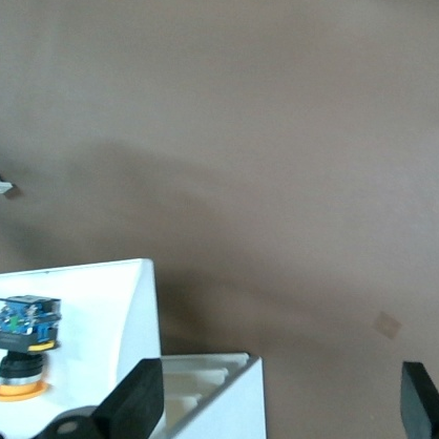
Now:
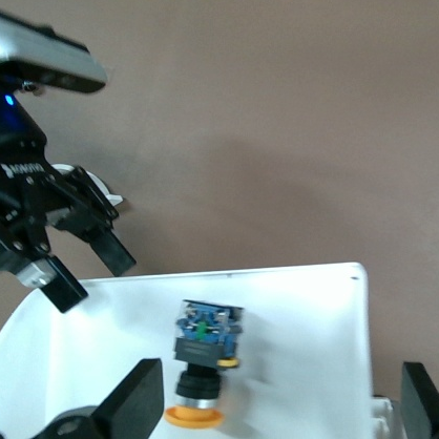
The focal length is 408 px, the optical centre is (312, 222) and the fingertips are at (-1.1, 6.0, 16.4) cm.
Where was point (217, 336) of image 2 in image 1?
[26, 327]
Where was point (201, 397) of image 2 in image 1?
[20, 376]
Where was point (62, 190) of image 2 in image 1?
out of view
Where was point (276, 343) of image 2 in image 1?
[86, 327]
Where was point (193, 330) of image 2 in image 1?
[8, 323]
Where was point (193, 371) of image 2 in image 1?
[13, 356]
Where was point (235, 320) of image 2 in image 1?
[48, 311]
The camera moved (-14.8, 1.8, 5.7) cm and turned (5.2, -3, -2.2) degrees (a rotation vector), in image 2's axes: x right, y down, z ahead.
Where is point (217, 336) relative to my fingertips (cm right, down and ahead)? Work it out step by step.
In image 1: (26, 327)
Lens distortion: small
Without the rotation = (26, 327) rotated by (-5.2, 3, 2.2) degrees = (45, 352)
Disparity in x = 45 - 217 = -172 px
Pixels from centre = 45 - 312 = -267 px
Depth = (focal length * move right - pixels from centre * move ahead) / disparity = (408 * (-14.8) - (-267) * 5.7) / (-172) = (-6038.4 - (-1521.9)) / (-172) = -4516.5 / (-172) = 26.3 cm
Right of the camera = (x - centre x) * depth / focal length = (217 - 312) * 26.3 / 408 = -6.1 cm
Down from the camera = (y - centre y) * depth / focal length = (336 - 222) * 26.3 / 408 = 7.3 cm
Offset = (right, down, depth) - fingertips = (-6.1, 7.3, 26.3) - (-1.1, 6.0, 16.4) = (-5.0, 1.3, 9.9) cm
Between the fingers? no
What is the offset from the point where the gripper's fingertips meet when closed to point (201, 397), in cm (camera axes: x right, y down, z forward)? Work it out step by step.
In image 1: (20, 376)
Lens distortion: small
Without the rotation = (20, 376) rotated by (-5.2, 3, 2.2) degrees = (35, 402)
Disparity in x = 35 - 201 = -166 px
Pixels from centre = 35 - 312 = -277 px
Depth = (focal length * move right - pixels from centre * move ahead) / disparity = (408 * (-14.8) - (-277) * 5.7) / (-166) = (-6038.4 - (-1578.9)) / (-166) = -4459.5 / (-166) = 26.9 cm
Right of the camera: about -7.4 cm
Down from the camera: about 11.7 cm
Offset = (right, down, depth) - fingertips = (-7.4, 11.7, 26.9) - (-1.1, 6.0, 16.4) = (-6.3, 5.7, 10.5) cm
Between the fingers? no
